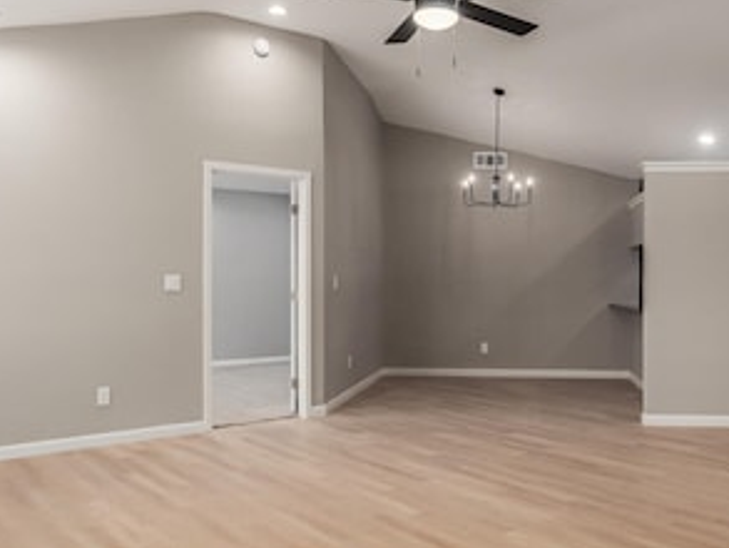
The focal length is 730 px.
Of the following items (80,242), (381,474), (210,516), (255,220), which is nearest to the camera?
(210,516)

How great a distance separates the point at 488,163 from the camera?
799 cm

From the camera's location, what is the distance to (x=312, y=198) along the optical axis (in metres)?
6.37

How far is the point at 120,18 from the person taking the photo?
5.57 meters

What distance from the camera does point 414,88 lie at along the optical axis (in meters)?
7.50

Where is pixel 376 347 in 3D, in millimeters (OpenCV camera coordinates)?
(198, 870, 8678)

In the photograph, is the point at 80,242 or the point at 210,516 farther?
the point at 80,242

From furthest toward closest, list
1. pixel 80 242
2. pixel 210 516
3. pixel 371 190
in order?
1. pixel 371 190
2. pixel 80 242
3. pixel 210 516

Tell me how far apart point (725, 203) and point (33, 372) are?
528 centimetres

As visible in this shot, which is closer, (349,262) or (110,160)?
(110,160)

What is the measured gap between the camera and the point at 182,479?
176 inches

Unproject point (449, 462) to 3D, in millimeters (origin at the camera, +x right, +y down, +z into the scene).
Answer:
(574, 1224, 4699)

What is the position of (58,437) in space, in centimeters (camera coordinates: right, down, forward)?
(-204, 112, 533)

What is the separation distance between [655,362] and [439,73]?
3307 mm

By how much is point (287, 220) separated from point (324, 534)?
25.4 feet

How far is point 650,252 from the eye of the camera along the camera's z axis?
5696 millimetres

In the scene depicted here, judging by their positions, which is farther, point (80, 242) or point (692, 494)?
point (80, 242)

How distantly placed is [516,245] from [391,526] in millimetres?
6086

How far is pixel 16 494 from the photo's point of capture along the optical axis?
14.1 ft

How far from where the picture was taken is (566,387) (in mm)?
8074

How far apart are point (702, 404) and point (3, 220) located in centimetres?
530

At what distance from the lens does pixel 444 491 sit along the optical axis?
401cm

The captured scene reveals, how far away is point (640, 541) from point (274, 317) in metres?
8.11
